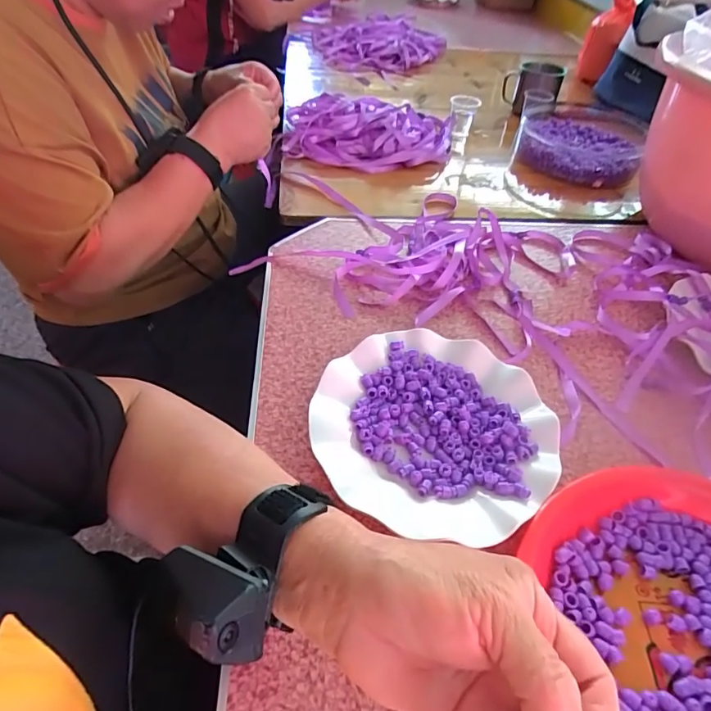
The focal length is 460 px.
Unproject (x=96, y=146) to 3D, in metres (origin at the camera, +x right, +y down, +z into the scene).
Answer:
(-0.268, -0.216, 0.480)

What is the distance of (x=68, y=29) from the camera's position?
45.4cm

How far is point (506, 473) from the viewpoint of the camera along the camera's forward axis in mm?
329

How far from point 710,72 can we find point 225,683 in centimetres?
67.7

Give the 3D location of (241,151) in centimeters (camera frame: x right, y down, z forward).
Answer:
(-13.7, -24.4, 55.8)

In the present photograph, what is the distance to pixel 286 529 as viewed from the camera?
22.6 cm

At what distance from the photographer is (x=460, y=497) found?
1.060 ft

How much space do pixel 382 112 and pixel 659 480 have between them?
0.635m

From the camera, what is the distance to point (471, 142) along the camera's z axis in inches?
32.44

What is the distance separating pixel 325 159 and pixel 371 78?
16.54 inches

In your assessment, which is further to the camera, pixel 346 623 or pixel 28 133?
pixel 28 133

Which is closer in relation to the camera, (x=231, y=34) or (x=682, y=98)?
(x=682, y=98)

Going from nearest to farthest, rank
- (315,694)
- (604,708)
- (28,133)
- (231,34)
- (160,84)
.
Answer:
1. (604,708)
2. (315,694)
3. (28,133)
4. (160,84)
5. (231,34)

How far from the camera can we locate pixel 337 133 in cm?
70.9

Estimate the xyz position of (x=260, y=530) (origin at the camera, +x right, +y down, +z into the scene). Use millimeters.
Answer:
(-48, 88, 233)

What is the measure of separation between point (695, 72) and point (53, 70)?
64.1 cm

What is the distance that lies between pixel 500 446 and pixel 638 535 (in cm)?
10.4

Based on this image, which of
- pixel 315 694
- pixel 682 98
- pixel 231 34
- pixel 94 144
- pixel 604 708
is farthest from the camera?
pixel 231 34

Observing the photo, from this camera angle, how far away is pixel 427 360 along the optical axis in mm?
398

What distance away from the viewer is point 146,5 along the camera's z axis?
48.0cm

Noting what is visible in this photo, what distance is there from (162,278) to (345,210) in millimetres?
269

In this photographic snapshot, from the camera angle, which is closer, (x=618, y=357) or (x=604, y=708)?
(x=604, y=708)

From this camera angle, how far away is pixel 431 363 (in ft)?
1.302
